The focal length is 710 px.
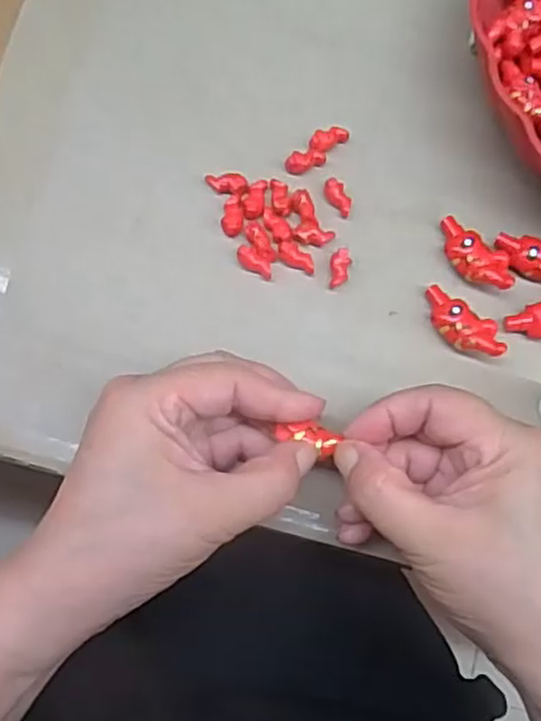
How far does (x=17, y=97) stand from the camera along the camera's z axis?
0.336 m

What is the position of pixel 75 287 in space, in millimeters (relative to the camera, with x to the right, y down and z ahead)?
(-83, -31, 314)

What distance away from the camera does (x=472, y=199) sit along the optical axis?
12.97 inches

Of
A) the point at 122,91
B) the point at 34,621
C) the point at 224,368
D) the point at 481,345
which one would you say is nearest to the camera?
the point at 34,621

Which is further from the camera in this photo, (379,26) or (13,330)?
(379,26)

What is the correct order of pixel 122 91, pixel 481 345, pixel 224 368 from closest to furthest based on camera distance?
1. pixel 224 368
2. pixel 481 345
3. pixel 122 91

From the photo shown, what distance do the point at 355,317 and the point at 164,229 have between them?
93mm

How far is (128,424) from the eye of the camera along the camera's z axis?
0.245 m

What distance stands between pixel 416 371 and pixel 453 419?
0.052 m

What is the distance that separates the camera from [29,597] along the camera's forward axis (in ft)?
0.766

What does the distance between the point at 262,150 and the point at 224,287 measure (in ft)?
0.223

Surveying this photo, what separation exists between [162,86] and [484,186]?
0.506 feet

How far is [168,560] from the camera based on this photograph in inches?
9.46

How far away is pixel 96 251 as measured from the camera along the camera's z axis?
1.043ft

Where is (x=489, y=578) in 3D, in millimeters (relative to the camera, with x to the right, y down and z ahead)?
(76, 76, 237)

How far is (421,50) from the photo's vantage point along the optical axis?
35.0 cm

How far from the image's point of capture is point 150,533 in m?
0.237

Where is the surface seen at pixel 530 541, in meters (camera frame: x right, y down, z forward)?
(0.090, 0.063, 0.237)

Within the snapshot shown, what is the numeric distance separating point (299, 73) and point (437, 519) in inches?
8.67

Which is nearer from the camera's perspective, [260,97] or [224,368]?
[224,368]

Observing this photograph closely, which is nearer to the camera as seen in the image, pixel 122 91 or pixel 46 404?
pixel 46 404

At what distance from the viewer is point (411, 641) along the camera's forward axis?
13.31 inches

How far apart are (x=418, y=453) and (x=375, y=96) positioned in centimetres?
17.4
